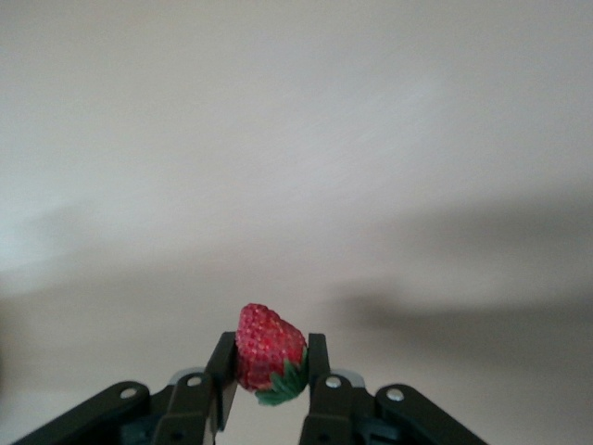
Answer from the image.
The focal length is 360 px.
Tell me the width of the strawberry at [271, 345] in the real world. It measures about 2.7 cm.
